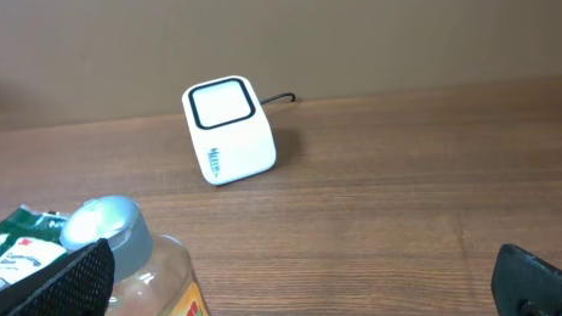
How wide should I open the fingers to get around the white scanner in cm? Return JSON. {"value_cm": 8.9}
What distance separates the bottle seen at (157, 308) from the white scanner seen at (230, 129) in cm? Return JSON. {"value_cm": 29.1}
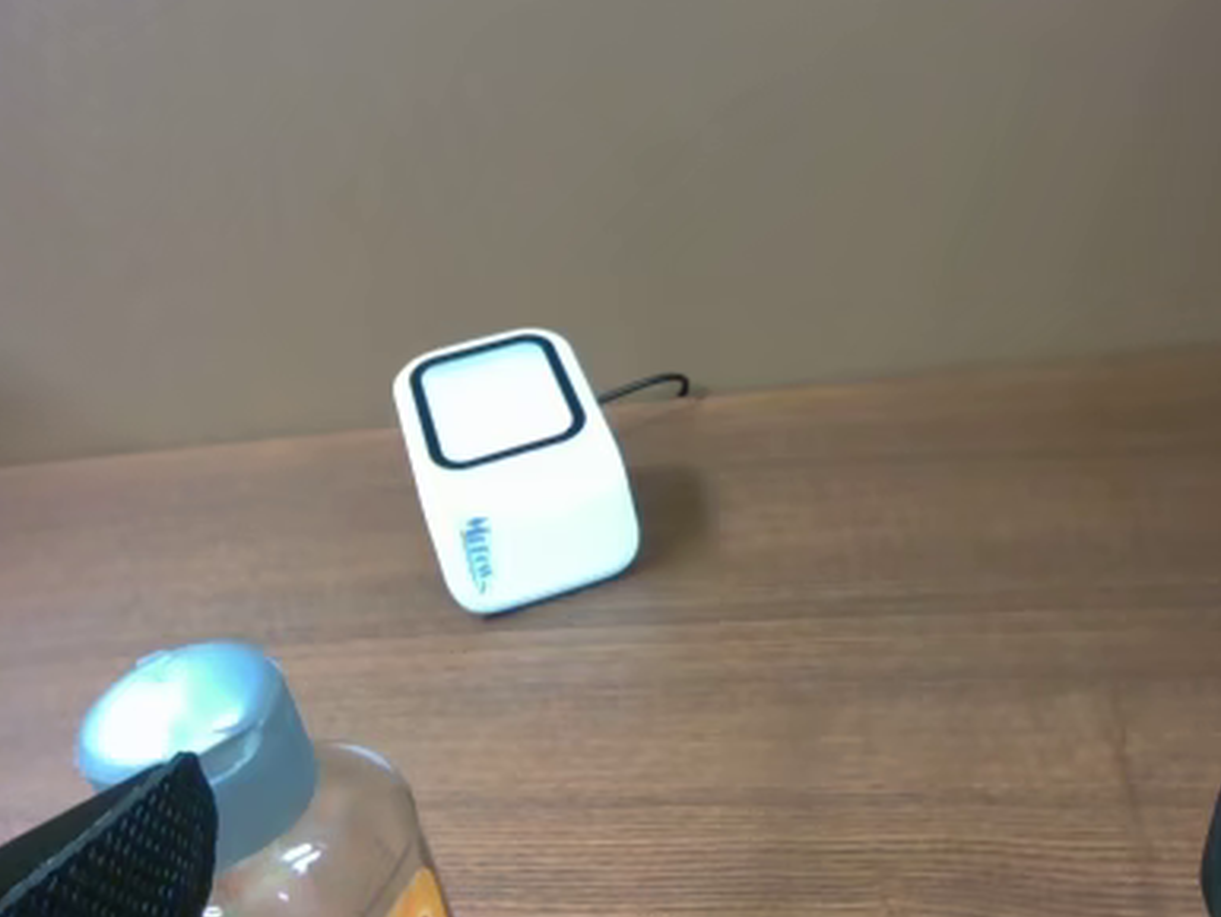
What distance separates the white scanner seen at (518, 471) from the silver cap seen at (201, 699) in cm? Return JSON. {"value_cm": 29.3}
